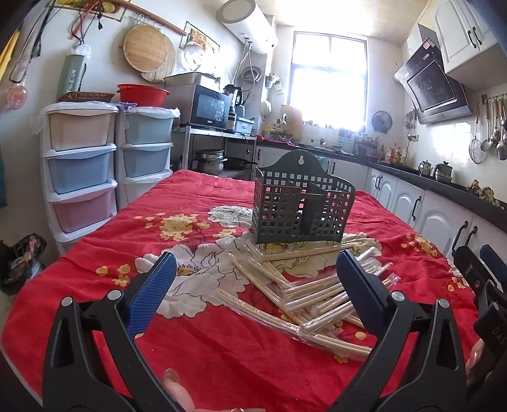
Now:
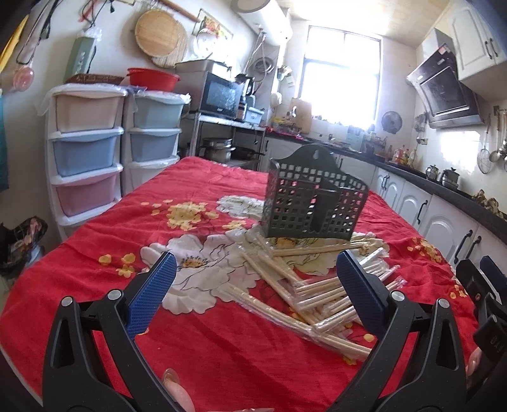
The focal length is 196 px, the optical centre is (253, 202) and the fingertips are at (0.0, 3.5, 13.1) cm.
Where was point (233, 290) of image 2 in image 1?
[222, 295]
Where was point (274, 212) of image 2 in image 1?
[262, 219]
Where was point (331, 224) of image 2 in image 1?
[320, 227]
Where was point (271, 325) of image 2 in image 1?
[260, 326]
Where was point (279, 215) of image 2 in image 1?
[267, 221]
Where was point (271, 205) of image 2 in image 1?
[259, 213]
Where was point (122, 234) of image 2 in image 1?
[117, 246]
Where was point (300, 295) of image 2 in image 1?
[288, 297]
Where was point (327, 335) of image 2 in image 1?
[316, 334]
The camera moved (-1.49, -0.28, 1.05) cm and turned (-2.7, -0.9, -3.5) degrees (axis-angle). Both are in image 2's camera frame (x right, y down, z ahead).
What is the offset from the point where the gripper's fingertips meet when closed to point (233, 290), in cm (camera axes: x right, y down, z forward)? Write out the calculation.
Match in image 1: (222, 295)
Lens distortion: too large to triangulate
Depth by eye ≈ 19.5 cm
Right of the camera ≈ -2.1 cm
Down from the camera ≈ 9.5 cm
Offset = (right, down, depth) - fingertips = (-2.1, 9.5, 19.5) - (0.0, 3.5, 13.1) = (-2.1, 6.0, 6.4) cm
Would closing now pinch that exact spot? no
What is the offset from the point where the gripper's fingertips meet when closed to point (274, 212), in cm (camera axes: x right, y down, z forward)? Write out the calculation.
Match in image 1: (262, 219)
Lens distortion: small
With the camera's turn undone = (262, 219) rotated by (2.7, 0.9, 3.5) degrees = (264, 210)
Disparity in x = 264 - 274 = -10 px
Pixels from centre = 264 - 253 = 11 px
Depth = (focal length × move right - pixels from centre × move ahead) / disparity = (196 × (-1.49) - 11 × 1.05) / (-10) = (-292.04 - 11.55) / (-10) = -303.59 / (-10) = 30.4 cm
Right of the camera ≈ 3.4 cm
Down from the camera ≈ 1.6 cm
Offset = (right, down, depth) - fingertips = (3.4, 1.6, 30.4) - (0.0, 3.5, 13.1) = (3.4, -1.9, 17.3) cm
Would closing now pinch that exact spot? no
